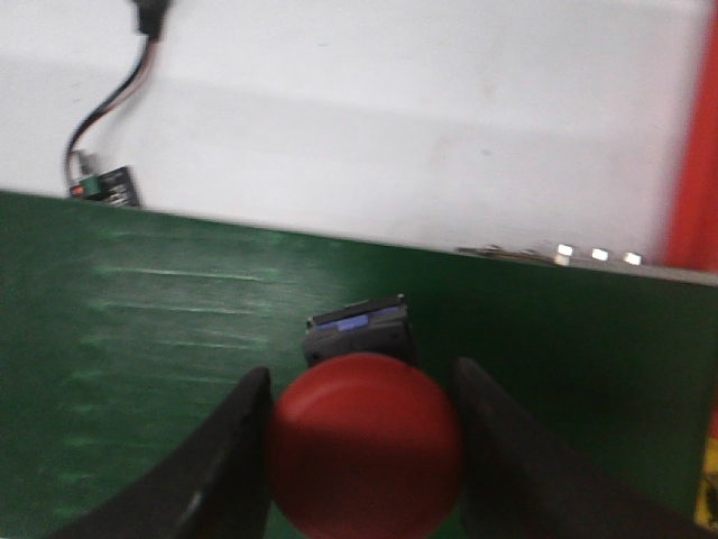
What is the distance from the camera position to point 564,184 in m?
0.298

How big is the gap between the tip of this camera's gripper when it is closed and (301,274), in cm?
12.3

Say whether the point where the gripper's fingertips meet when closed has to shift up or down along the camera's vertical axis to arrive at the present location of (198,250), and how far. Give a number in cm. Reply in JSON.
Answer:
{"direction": "up", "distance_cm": 3.4}

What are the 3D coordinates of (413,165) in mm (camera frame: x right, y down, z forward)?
(32, -50, 302)

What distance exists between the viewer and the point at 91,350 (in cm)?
23.8

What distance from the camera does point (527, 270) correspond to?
0.230 metres

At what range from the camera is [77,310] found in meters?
0.238

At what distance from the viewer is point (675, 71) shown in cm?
29.6

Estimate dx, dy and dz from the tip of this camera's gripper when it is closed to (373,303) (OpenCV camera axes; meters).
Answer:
(0.001, -0.020, 0.017)

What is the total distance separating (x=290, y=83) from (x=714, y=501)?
31.4cm

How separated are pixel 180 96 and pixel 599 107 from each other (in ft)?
0.748

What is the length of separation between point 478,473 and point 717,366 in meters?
0.187

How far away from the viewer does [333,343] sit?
12.2 centimetres

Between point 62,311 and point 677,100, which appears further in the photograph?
point 677,100

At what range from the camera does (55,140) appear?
12.17 inches

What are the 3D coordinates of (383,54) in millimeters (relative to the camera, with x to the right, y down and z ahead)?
(15, -111, 304)

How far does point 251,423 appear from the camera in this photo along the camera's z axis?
9.1cm

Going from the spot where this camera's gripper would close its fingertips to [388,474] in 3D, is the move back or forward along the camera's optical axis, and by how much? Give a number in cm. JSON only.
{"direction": "back", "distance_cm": 2.4}

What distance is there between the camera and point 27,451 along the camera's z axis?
9.45 inches

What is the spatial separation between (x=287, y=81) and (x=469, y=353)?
17.7cm

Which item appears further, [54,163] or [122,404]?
[54,163]

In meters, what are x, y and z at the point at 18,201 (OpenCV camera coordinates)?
(-0.144, -0.023, 0.238)

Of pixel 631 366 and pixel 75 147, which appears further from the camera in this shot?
pixel 75 147

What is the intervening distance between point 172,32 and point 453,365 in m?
0.273
